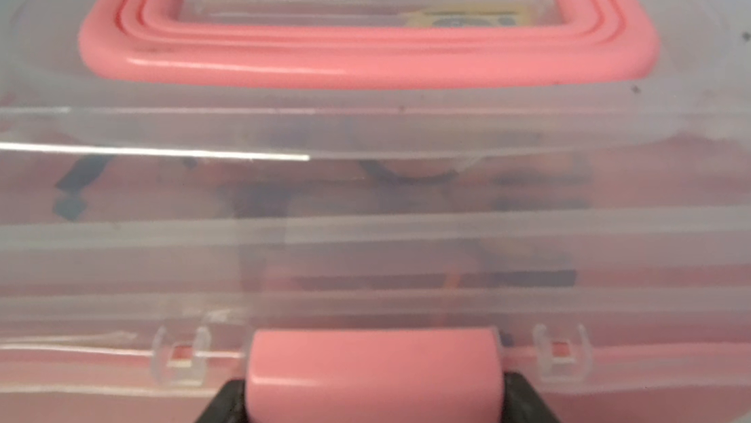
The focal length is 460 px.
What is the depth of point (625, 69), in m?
0.09
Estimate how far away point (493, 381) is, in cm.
7.9
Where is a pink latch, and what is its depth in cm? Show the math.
Location: (371, 409)
Endpoints: (249, 418), (500, 418)
Apparent size = 500 − 249 = 251 px
Actual size ≈ 4.4 cm
Distance = focal length × actual size / apparent size = 460 × 4.4 / 251 = 8.1 cm
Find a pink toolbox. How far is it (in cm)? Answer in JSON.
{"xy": [266, 91], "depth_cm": 9.4}
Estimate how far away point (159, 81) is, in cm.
9.2
